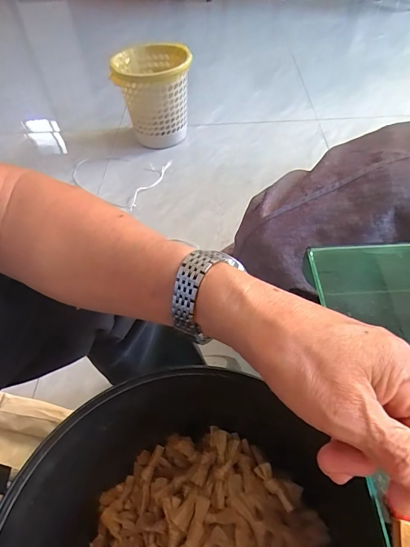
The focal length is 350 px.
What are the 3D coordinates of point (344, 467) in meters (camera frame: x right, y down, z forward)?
(0.078, 0.108, 0.196)

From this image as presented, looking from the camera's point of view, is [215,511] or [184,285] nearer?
[184,285]

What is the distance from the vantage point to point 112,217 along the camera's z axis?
25.5 cm

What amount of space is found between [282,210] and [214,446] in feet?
1.353

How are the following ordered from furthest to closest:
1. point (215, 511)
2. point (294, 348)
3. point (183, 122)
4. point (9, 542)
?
point (183, 122)
point (215, 511)
point (9, 542)
point (294, 348)

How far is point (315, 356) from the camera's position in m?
0.178

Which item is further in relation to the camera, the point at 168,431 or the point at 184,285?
the point at 168,431

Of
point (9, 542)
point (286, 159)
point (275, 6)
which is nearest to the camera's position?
point (9, 542)

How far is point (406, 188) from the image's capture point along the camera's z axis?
1.872ft

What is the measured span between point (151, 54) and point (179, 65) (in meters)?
0.152

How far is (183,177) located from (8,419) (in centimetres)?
82.6

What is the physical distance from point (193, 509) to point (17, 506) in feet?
0.670

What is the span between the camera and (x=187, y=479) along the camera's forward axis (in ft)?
1.500

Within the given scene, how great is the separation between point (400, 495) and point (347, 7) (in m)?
2.810

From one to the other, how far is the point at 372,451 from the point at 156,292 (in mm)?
148

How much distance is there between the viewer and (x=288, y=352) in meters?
0.181

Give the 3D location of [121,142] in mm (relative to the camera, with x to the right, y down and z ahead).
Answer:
(-310, -485, 1302)

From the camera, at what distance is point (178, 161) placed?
3.954 feet

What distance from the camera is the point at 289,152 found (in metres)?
1.363

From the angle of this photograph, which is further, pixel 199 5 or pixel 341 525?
pixel 199 5

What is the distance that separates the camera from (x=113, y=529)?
44.1cm

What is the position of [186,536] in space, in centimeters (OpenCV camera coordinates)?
(-2.1, 30.4, 40.8)

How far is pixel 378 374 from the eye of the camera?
0.175m
